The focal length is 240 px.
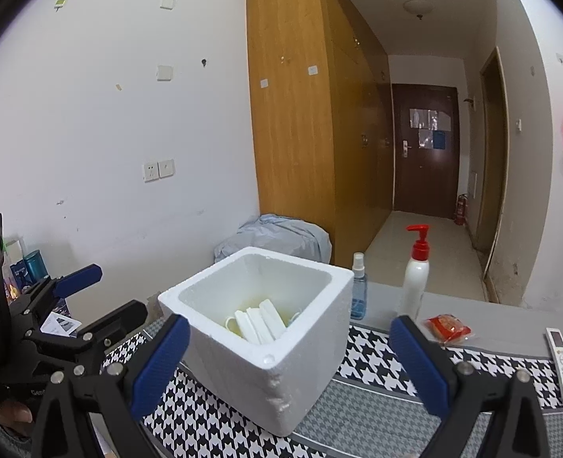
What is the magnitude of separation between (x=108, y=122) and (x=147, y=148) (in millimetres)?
253

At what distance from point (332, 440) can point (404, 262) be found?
7.100 ft

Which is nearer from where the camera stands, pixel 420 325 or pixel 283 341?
pixel 283 341

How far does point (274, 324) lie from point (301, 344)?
133 millimetres

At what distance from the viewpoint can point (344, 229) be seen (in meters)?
1.679

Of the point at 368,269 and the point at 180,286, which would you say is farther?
the point at 368,269

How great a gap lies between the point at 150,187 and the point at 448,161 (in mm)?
3674

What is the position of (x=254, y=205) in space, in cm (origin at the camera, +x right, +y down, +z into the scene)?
(-19.6, -17.5, 175.7)

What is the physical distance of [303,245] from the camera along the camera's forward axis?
4.459 ft

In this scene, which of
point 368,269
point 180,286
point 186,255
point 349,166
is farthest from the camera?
point 368,269

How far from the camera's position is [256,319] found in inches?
13.22

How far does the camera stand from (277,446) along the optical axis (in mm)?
205

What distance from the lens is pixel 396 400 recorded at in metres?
0.243

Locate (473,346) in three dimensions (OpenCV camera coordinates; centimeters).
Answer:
(33.9, 20.0, 28.7)

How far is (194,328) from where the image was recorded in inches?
8.31

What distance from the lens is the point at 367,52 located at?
186.6 cm

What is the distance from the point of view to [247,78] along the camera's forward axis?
1.464 m

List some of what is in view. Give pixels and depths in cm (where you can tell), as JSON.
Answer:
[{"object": "white remote", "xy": [562, 357]}, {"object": "small blue spray bottle", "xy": [358, 289]}, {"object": "houndstooth table cloth", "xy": [218, 441], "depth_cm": 21.1}, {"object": "white foam box", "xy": [265, 357], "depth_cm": 17.2}, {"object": "red snack packet", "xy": [449, 327], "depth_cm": 32.3}]
